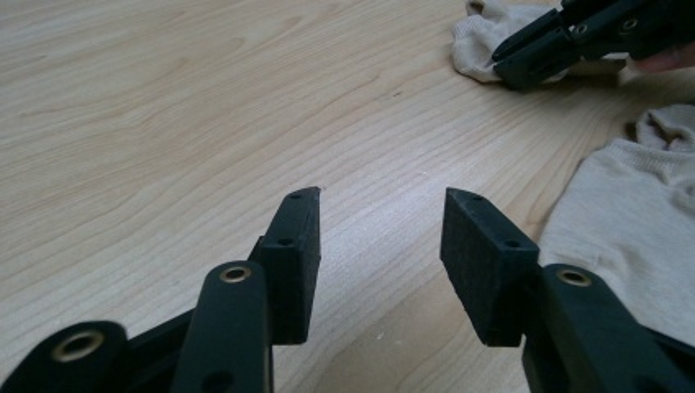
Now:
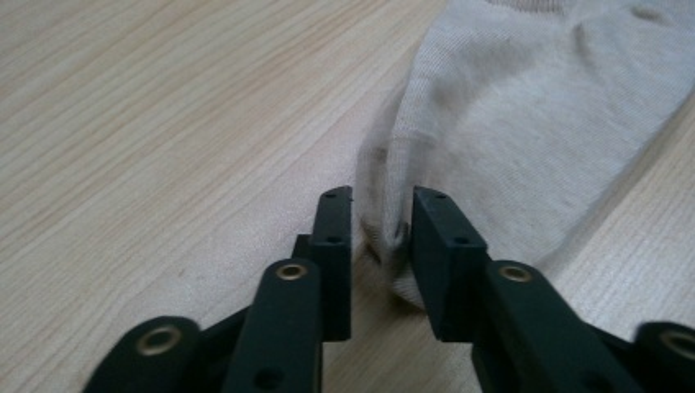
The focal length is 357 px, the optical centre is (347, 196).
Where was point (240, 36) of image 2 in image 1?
[400, 136]
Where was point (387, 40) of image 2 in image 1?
[525, 155]
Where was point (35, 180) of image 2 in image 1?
[237, 235]
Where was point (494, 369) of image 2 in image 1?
on the gripper
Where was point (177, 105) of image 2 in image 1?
[355, 186]
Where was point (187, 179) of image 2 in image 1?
[372, 251]
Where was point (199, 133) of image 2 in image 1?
[377, 213]
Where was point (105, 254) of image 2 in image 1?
hidden
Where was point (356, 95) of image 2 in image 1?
[507, 198]
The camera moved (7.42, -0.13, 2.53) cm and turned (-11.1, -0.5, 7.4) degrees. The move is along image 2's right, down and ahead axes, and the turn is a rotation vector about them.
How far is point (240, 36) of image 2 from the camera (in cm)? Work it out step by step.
Match in image 1: (400, 136)
Lens distortion: small
Corrected for the turn = (400, 136) rotated by (11.1, 0.5, -7.4) degrees = (393, 54)
Disparity in x = 393 - 240 = 153 px
Pixels from centre = 393 - 347 = 46 px
Depth = (focal length × move right - pixels from centre × move ahead) / disparity = (357 × 7.42 - 46 × 2.53) / 153 = (2648.94 - 116.38) / 153 = 2532.56 / 153 = 16.6 cm
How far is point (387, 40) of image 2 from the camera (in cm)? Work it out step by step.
Match in image 1: (525, 155)
Lens distortion: small
Corrected for the turn = (525, 155) rotated by (11.1, 0.5, -7.4) degrees = (526, 58)
Disparity in x = 526 - 387 = 139 px
Pixels from centre = 526 - 347 = 179 px
Depth = (focal length × move right - pixels from centre × move ahead) / disparity = (357 × 7.42 - 179 × 2.53) / 139 = (2648.94 - 452.87) / 139 = 2196.07 / 139 = 15.8 cm
